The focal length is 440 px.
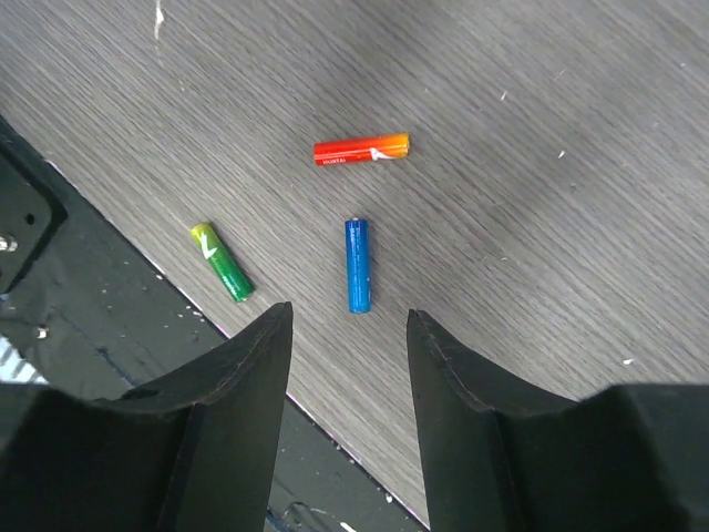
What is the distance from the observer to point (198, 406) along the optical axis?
0.215ft

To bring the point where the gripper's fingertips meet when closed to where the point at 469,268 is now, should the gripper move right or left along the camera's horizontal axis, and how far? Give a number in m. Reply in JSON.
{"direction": "right", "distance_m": 0.054}

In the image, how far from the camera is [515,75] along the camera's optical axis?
17.9 centimetres

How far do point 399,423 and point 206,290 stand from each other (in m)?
0.118

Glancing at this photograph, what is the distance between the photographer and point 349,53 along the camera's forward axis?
192 mm

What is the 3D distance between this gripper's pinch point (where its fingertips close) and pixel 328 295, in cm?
6.2

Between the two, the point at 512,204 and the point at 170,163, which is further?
the point at 170,163

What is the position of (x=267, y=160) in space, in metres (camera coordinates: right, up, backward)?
(-0.042, 0.050, -0.207)

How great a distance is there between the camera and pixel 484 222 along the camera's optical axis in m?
0.191

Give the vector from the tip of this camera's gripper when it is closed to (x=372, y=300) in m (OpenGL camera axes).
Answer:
(0.011, 0.001, -0.057)

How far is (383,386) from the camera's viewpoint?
21.1 centimetres

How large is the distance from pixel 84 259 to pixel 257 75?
0.137m

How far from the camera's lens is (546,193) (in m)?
0.184

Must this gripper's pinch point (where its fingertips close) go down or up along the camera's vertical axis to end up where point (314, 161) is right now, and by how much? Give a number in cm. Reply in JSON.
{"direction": "up", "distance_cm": 6.7}

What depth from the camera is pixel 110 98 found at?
219 mm

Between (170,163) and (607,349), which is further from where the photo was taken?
(170,163)

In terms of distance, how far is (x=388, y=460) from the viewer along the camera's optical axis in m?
0.217

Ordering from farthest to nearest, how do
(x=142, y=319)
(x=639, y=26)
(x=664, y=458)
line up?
(x=142, y=319) → (x=639, y=26) → (x=664, y=458)

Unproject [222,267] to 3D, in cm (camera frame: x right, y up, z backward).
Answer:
(-6.5, -0.1, -20.9)

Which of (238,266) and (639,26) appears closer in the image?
(639,26)

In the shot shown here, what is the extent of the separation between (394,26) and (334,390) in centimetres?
17.1

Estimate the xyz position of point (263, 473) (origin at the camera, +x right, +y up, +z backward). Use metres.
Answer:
(-0.023, -0.053, -0.109)

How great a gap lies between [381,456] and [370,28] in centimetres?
20.2

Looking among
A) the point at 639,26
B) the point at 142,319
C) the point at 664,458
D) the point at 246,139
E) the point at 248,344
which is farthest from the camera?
the point at 142,319

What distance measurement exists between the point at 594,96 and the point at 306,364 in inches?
6.89

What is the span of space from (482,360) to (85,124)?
232 millimetres

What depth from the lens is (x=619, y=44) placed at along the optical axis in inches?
6.70
